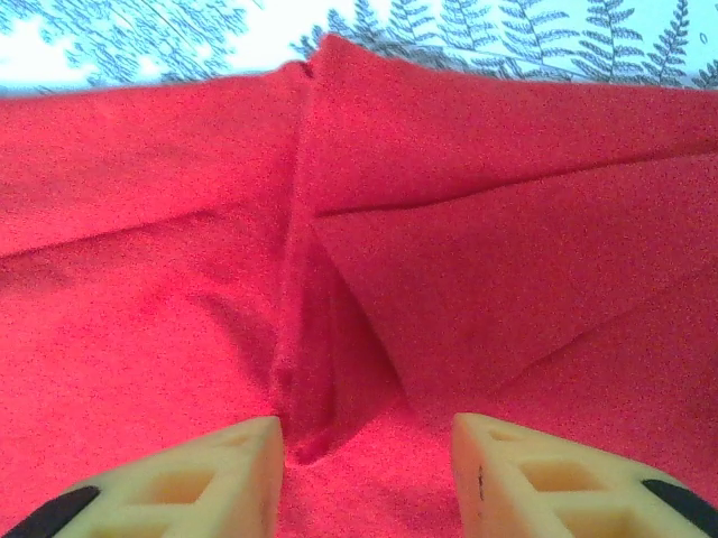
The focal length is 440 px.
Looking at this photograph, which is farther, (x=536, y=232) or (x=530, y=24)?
(x=530, y=24)

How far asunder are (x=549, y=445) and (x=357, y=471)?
7.3 centimetres

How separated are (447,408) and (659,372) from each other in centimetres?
7.2

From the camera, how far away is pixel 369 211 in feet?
0.428

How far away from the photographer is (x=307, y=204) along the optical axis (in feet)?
0.424

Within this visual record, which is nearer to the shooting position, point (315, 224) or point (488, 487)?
point (488, 487)

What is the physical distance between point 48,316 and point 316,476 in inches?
3.66

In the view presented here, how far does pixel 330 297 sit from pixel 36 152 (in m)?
0.099

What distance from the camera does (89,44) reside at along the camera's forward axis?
0.498 ft

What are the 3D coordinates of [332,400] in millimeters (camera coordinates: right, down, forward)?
(-9, 38, 126)

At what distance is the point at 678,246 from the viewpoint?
0.450 ft

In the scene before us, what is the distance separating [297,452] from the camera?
126 millimetres

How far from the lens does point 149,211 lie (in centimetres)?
12.8

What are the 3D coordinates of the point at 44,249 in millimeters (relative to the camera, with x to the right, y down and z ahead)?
(-95, -6, 130)

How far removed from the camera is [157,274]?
0.131m

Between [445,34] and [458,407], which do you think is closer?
[458,407]

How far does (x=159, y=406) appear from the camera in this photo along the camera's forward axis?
5.17 inches
